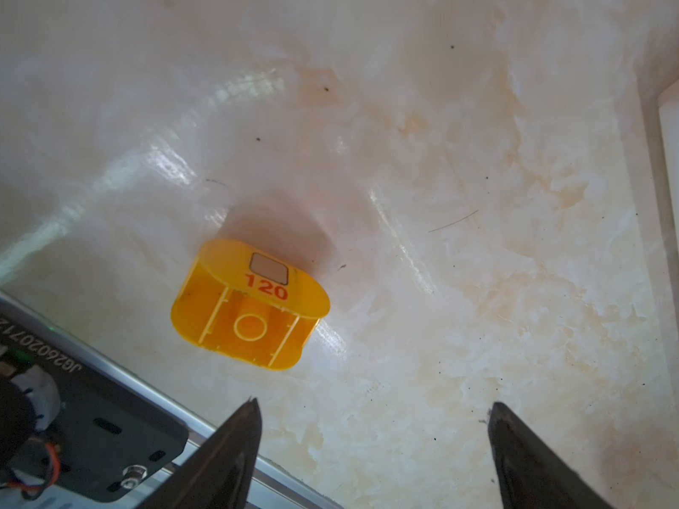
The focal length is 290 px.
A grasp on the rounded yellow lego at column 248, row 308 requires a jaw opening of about 0.060 m.
